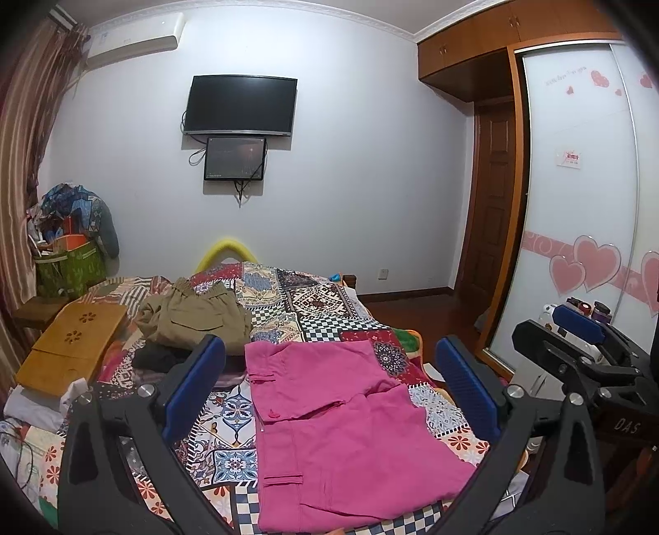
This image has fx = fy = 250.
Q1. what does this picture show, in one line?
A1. A gripper's view of a bedroom, with pink trousers spread out on a patchwork-covered bed.

Q2. Is distance camera to the quilt seen at x=330, y=304 smaller than 1 meter?
A2. Yes.

Q3. how much behind pixel x=344, y=284 is pixel x=419, y=286
In m, please. Answer in a sentence.
A3. Depth difference is 1.09 meters.

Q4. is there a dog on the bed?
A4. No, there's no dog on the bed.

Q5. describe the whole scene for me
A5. It's a bedroom with a bed covered in a patterned patchwork spread, with pink trousers laid out on it and a pile of folded clothes beside them. A dark screen and a smaller dark panel hang on the pale wall, with an air conditioner up to the left. On the right there's a wardrobe with white sliding doors decorated with pink hearts, and black gripper arms with blue pads frame the bottom of the view.

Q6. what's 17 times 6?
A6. 102

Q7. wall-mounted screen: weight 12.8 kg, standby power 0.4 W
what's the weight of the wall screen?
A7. 12.8 kg

